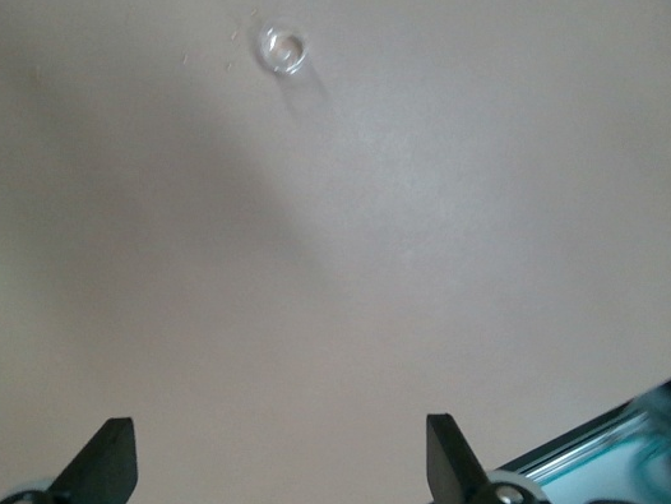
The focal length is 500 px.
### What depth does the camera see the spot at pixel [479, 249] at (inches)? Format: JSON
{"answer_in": 24}

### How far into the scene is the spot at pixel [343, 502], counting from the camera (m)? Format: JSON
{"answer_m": 0.69}

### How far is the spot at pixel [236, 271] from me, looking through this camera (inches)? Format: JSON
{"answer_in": 24}

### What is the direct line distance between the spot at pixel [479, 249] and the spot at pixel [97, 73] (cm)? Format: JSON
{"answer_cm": 50}

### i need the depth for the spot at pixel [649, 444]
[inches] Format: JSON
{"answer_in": 27}

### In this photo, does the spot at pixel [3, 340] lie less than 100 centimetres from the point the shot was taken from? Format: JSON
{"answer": true}

